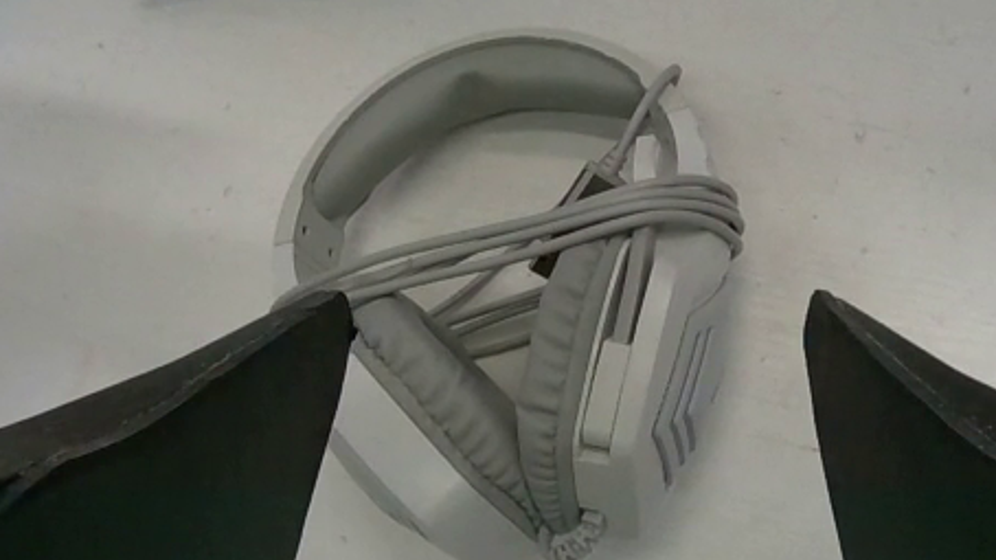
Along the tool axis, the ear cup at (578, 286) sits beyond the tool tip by 7.2 centimeters.
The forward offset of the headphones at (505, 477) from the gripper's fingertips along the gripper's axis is 2.6 centimeters.
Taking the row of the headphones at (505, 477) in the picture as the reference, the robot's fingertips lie above it.
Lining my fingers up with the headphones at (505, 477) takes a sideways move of 2.7 centimeters to the left.
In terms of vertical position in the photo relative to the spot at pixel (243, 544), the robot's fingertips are further up.
